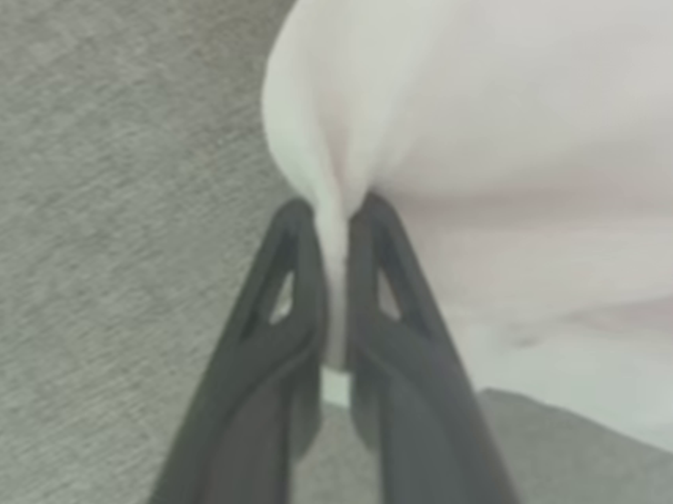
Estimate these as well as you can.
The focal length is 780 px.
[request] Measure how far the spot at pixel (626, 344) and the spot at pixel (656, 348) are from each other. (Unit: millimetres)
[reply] 5
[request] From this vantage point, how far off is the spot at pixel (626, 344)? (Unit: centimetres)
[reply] 13.7
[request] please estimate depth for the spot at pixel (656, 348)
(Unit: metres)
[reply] 0.137
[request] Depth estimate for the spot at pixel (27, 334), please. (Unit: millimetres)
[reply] 153
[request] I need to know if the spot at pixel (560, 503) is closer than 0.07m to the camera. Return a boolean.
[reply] False
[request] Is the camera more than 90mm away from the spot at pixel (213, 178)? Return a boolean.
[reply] True
